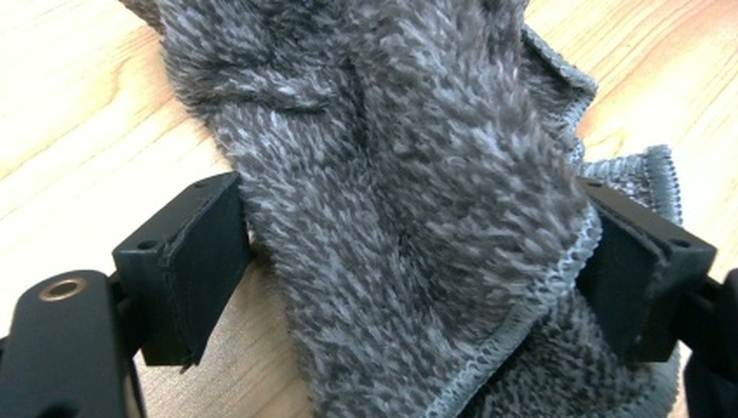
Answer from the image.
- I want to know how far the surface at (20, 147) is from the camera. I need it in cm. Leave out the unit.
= 11.0
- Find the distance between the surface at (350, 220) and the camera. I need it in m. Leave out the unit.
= 0.083
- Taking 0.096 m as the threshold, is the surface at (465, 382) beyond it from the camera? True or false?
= False.
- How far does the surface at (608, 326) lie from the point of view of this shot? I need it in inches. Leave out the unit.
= 2.6
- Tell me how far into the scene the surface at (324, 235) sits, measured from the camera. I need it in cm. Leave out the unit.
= 8.2
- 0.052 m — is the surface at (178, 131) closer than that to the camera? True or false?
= False.
